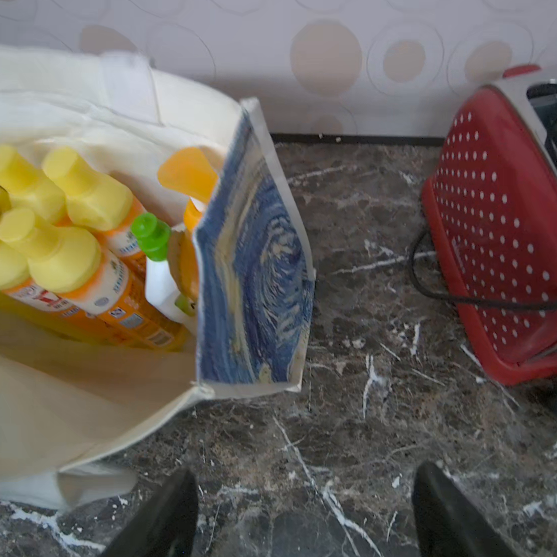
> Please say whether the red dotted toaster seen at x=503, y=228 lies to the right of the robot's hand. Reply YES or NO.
YES
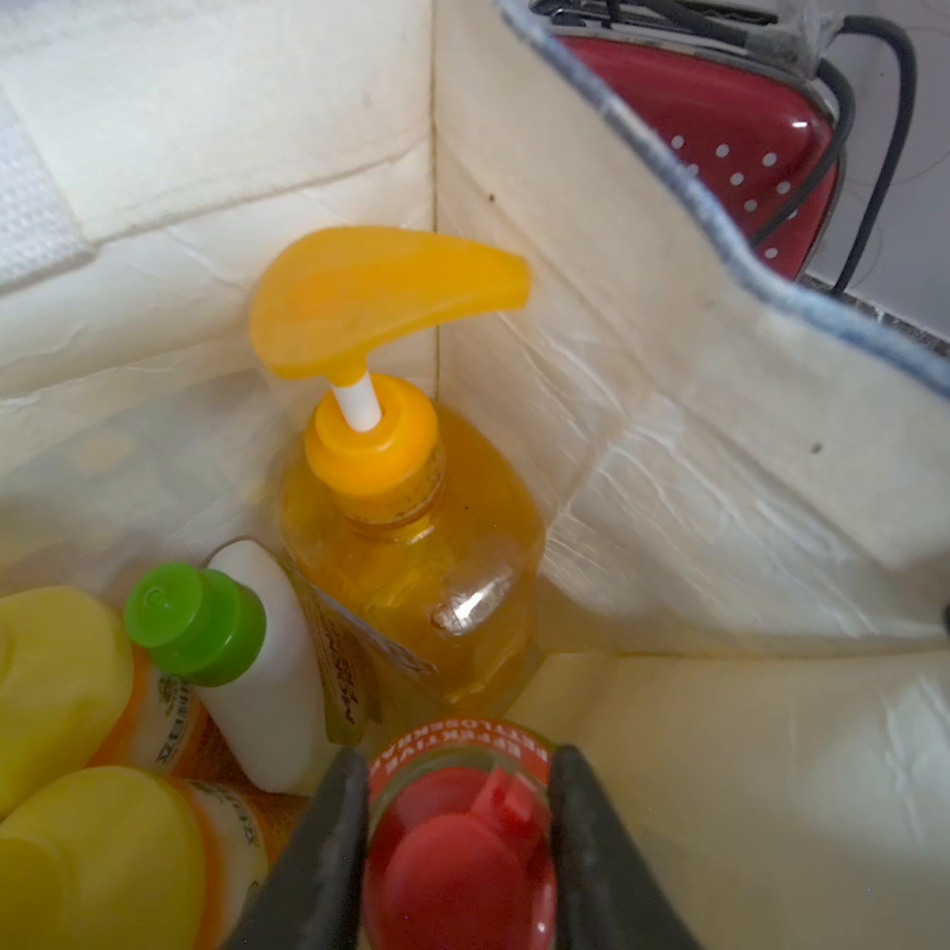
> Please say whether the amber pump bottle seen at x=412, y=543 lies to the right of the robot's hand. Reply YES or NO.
NO
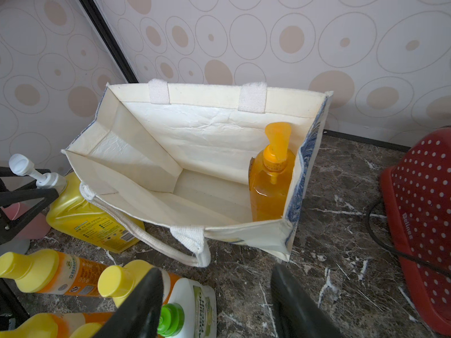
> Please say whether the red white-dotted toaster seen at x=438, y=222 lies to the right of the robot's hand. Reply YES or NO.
YES
